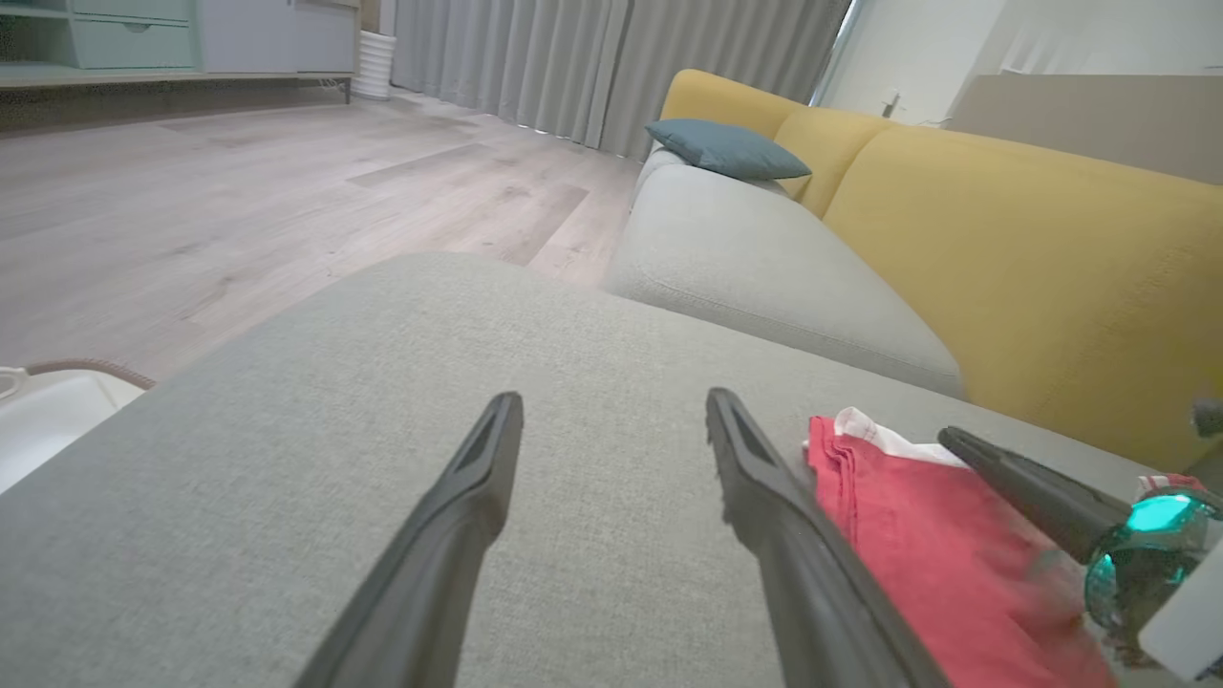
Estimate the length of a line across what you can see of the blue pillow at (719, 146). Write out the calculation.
Physical span ≈ 64.3 cm
Opposite edges: (648, 125), (810, 174)
Span in pixels = √((810 − 648)² + (174 − 125)²) = 169 px
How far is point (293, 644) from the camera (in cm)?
16.7
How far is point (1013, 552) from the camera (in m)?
0.222
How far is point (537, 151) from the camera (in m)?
2.859
